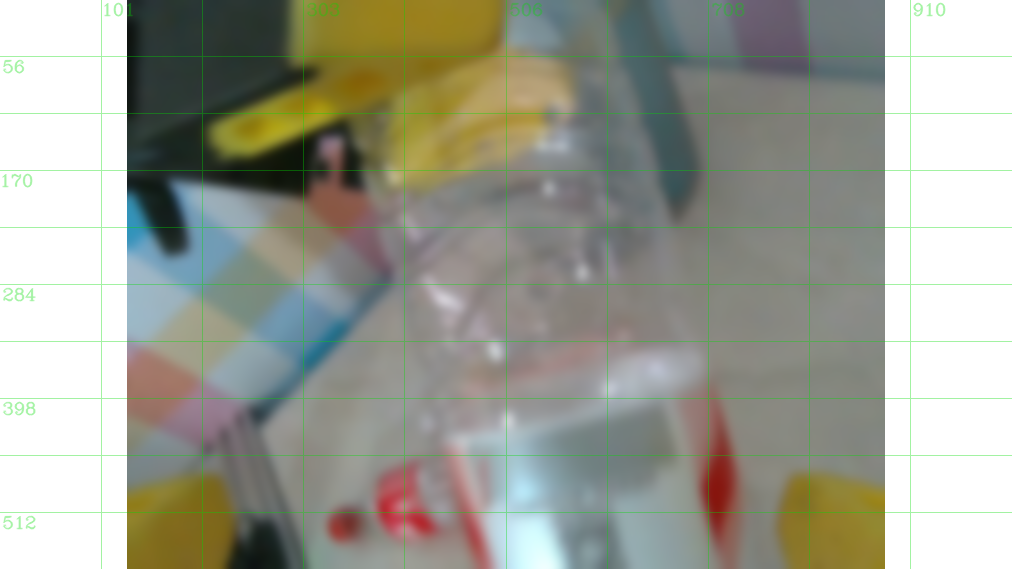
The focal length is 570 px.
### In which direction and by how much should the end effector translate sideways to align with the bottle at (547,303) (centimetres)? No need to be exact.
Looks like 1 centimeter right.

